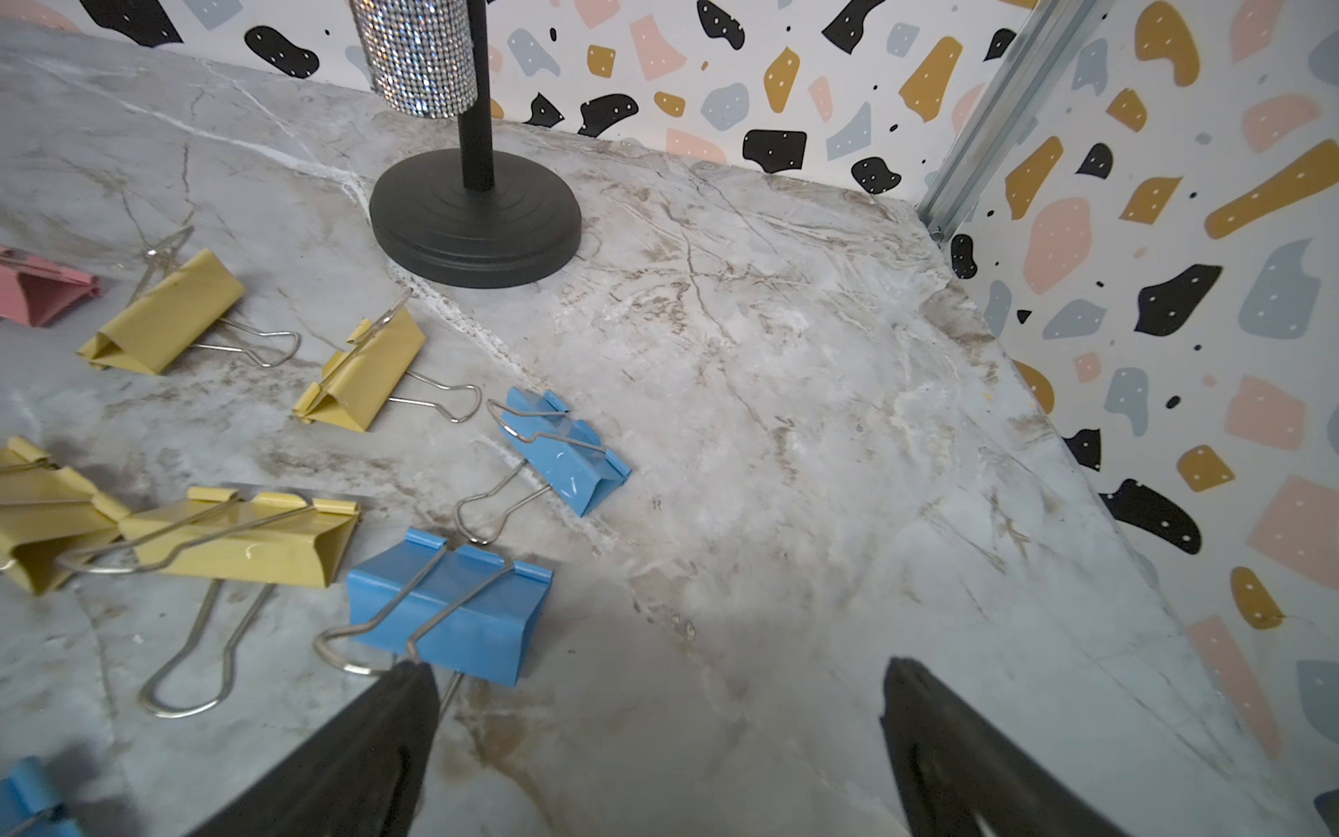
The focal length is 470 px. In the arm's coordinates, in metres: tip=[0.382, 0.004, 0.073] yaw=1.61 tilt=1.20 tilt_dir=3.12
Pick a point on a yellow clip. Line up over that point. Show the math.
Yellow clip: at (290, 550)
Where the gripper would land: (628, 741)
Offset right in the image ≈ -0.104 m
Offset up in the image ≈ 0.037 m
Image right, in the arm's axes = (cos(yaw), sin(yaw)) = (cos(1.61), sin(1.61)) = (-0.039, 0.999)
Image up, in the arm's axes = (-sin(yaw), cos(yaw)) = (-0.999, -0.039)
Move = offset right × image right + offset up × image up = -0.104 × (-0.039, 0.999) + 0.037 × (-0.999, -0.039) = (-0.033, -0.105) m
Target = tip + move = (0.382, 0.004) + (-0.033, -0.105) = (0.349, -0.101) m
Length of the move = √((-0.033)² + (-0.105)²) = 0.110 m
Lined up already (within 0.02 m)? 0.110 ≥ 0.02, so no
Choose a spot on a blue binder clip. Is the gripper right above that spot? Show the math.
Blue binder clip: at (420, 582)
Where the gripper would land: (628, 741)
Offset right in the image ≈ -0.064 m
Offset up in the image ≈ 0.030 m
Image right, in the arm's axes = (cos(yaw), sin(yaw)) = (cos(1.61), sin(1.61)) = (-0.039, 0.999)
Image up, in the arm's axes = (-sin(yaw), cos(yaw)) = (-0.999, -0.039)
Move = offset right × image right + offset up × image up = -0.064 × (-0.039, 0.999) + 0.030 × (-0.999, -0.039) = (-0.027, -0.065) m
Target = tip + move = (0.382, 0.004) + (-0.027, -0.065) = (0.355, -0.061) m
Length of the move = √((-0.027)² + (-0.065)²) = 0.070 m
Lined up (within 0.02 m)? 0.070 ≥ 0.02, so no
